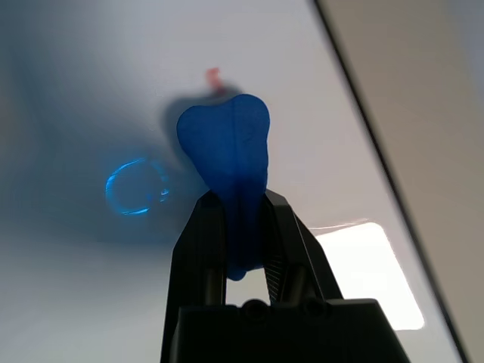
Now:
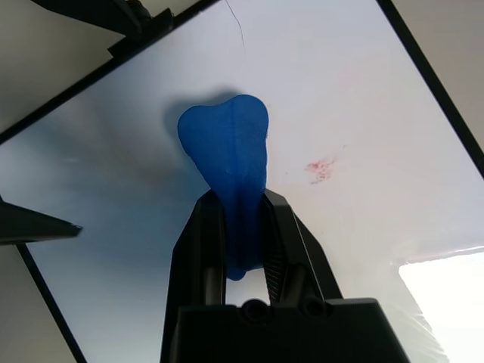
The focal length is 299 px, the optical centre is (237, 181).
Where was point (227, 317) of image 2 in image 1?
on the gripper
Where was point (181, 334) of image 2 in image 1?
on the gripper
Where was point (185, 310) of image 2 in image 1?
on the gripper
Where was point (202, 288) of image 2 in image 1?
on the gripper
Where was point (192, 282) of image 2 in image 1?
on the gripper
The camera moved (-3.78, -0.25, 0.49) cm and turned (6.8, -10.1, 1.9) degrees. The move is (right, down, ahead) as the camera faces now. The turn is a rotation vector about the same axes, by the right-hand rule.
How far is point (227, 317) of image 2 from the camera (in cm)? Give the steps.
Match in image 1: it moves with the camera, so can't triangulate
Depth: about 6.4 cm
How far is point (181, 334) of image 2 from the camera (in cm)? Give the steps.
Match in image 1: it moves with the camera, so can't triangulate
Depth: about 6.0 cm
